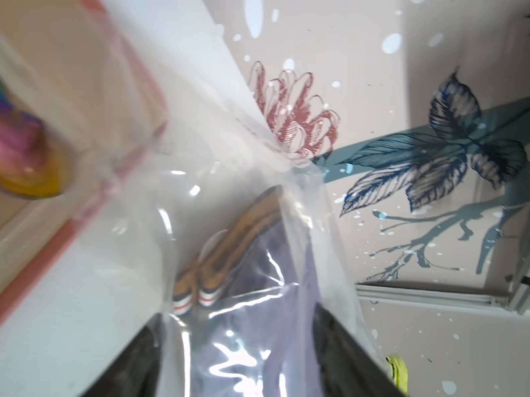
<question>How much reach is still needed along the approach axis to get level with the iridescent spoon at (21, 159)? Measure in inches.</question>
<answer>The iridescent spoon at (21, 159) is 2.1 in ahead.</answer>
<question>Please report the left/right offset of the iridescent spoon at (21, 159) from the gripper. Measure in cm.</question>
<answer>11.8 cm to the left, approximately.</answer>
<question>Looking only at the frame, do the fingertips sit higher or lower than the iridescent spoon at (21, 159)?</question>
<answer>The fingertips are lower in the frame.</answer>
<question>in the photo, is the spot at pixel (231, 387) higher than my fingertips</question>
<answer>No.</answer>
